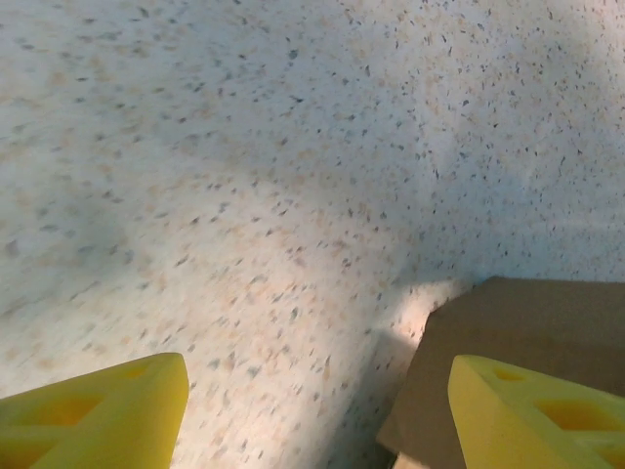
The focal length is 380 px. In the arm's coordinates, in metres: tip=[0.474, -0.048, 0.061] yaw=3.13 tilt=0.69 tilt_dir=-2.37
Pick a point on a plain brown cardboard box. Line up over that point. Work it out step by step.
Plain brown cardboard box: pixel (561, 329)
Going straight down, the gripper lands at: (249, 329)
Gap right in the picture ≈ 0.089 m
Gap up in the picture ≈ 0.001 m
Picture right, in the arm's axes = (cos(yaw), sin(yaw)) = (cos(3.13), sin(3.13)) = (-1.000, 0.012)
Picture up, in the arm's axes = (-sin(yaw), cos(yaw)) = (-0.012, -1.000)
Move = gap right × picture right + gap up × picture up = 0.089 × (-1.000, 0.012) + 0.001 × (-0.012, -1.000) = (-0.089, 0.000) m
Goal = tip + move = (0.474, -0.048) + (-0.089, 0.000) = (0.385, -0.048) m
Distance to move = √((-0.089)² + 0.000²) = 0.089 m
Lined up before the move (within 0.02 m)? 0.089 ≥ 0.02, so no
